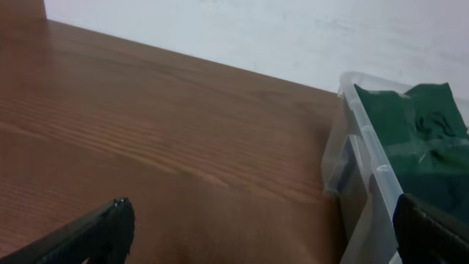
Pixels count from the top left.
required lateral move for the green garment located at (416, 117): Right
the green garment located at (416, 117) forward separation from the fingertips along the gripper's pointing direction: 8 in
